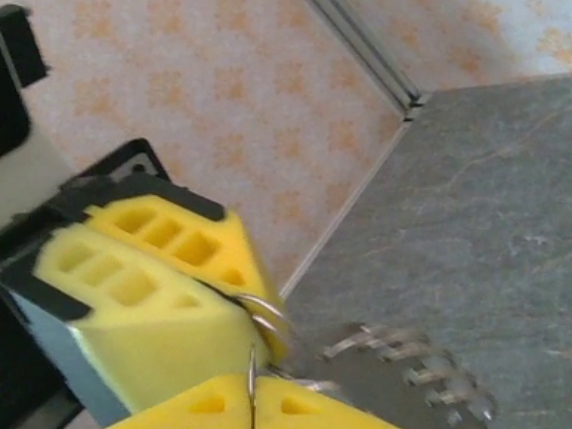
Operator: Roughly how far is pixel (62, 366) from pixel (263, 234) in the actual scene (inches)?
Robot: 27.6 in
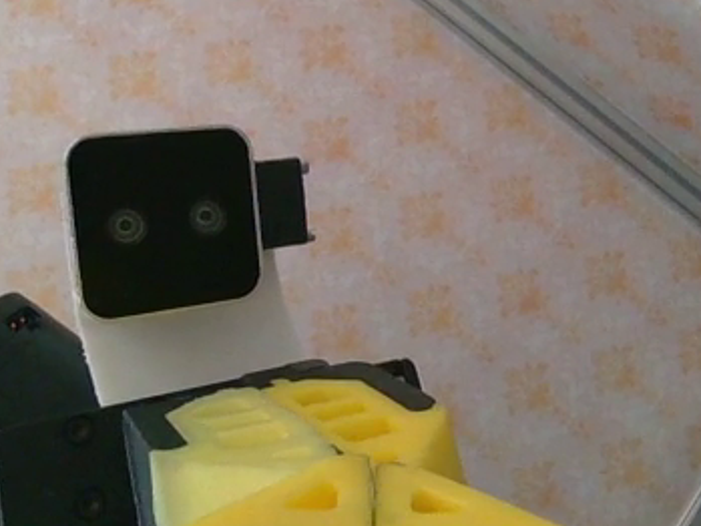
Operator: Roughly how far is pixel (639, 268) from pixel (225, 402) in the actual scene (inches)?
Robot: 28.2 in
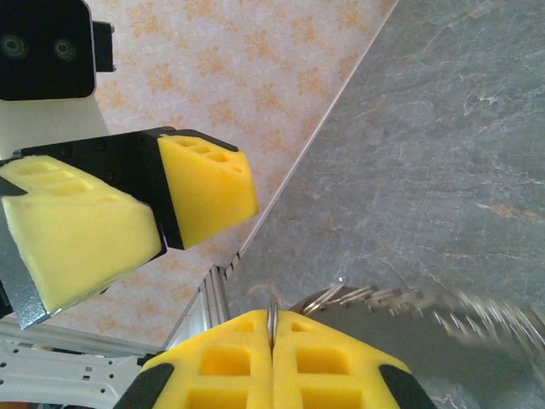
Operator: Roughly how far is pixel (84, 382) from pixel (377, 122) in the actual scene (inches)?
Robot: 20.6 in
